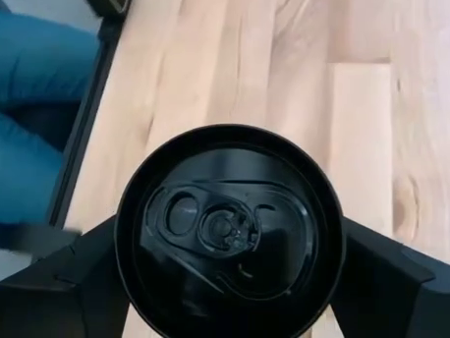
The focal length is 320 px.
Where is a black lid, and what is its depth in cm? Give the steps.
Location: (230, 241)
Endpoints: (116, 231), (341, 231)
Apparent size = 341 - 116 = 225 px
Physical size ≈ 5.5 cm
Depth = focal length · physical size / apparent size = 320 · 5.5 / 225 = 7.8 cm
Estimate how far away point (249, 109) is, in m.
0.26
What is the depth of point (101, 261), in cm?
7.1
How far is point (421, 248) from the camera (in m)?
0.20
